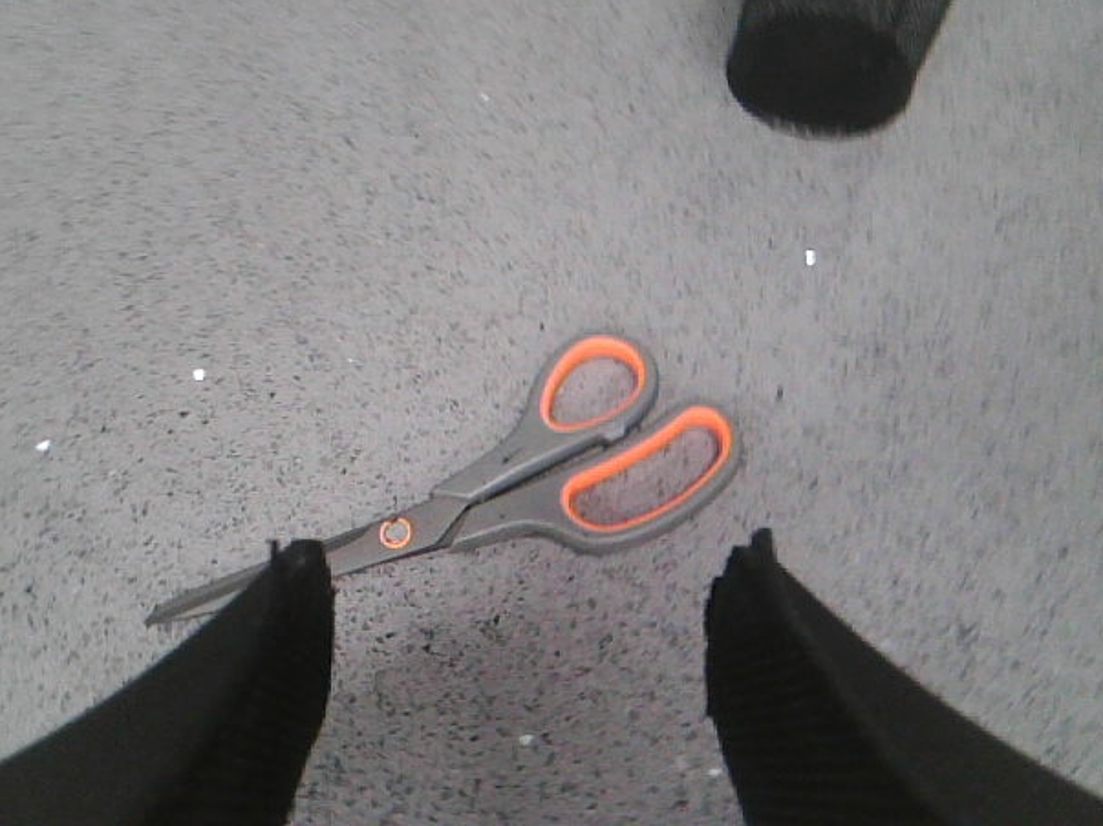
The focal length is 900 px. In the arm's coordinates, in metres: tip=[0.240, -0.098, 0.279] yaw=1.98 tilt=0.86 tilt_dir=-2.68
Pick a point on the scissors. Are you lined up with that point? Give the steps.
Scissors: at (511, 496)
Spot straight below the gripper: (537, 742)
Offset right in the image ≈ -0.010 m
Offset up in the image ≈ 0.074 m
Image right, in the arm's axes = (cos(yaw), sin(yaw)) = (cos(1.98), sin(1.98)) = (-0.398, 0.917)
Image up, in the arm's axes = (-sin(yaw), cos(yaw)) = (-0.917, -0.398)
Move = offset right × image right + offset up × image up = -0.010 × (-0.398, 0.917) + 0.074 × (-0.917, -0.398) = (-0.064, -0.039) m
New position = tip + move = (0.240, -0.098) + (-0.064, -0.039) = (0.176, -0.137) m
Distance to move = √((-0.064)² + (-0.039)²) = 0.075 m
Lined up (within 0.02 m)? 0.075 ≥ 0.02, so no
